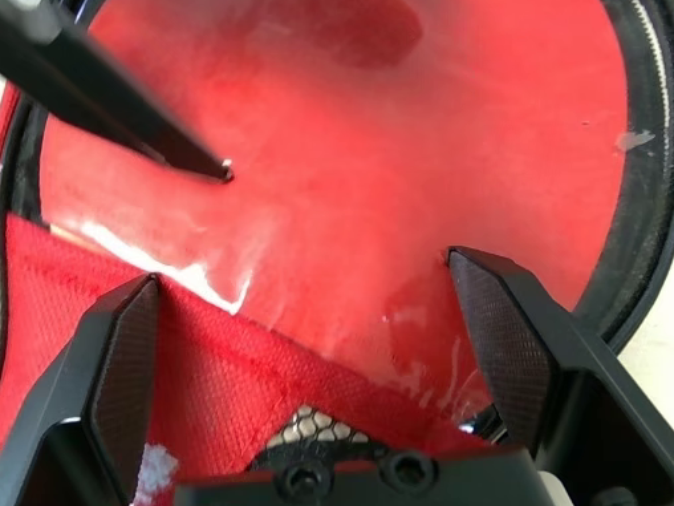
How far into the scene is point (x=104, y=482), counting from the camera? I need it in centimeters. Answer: Its depth is about 8.4 cm.
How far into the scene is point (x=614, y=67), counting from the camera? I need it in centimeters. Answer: Its depth is about 16.7 cm.
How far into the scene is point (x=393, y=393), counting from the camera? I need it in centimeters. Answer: Its depth is about 14.0 cm.
